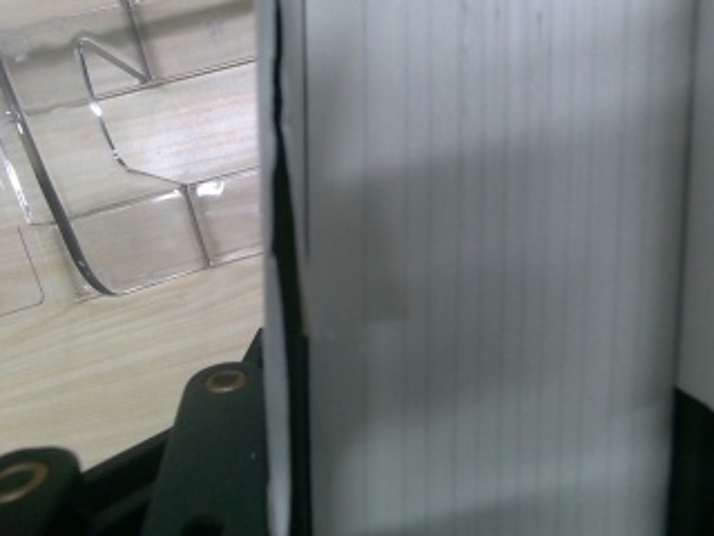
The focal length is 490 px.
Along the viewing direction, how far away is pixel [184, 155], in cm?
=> 26.0 centimetres.
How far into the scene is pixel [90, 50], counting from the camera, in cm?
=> 25.2 centimetres.
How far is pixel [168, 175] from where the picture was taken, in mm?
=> 261 millimetres.
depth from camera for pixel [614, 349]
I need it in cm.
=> 6.2 centimetres.
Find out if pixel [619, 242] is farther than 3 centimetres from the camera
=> Yes.
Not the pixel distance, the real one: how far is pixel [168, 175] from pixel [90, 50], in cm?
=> 7.2 centimetres.
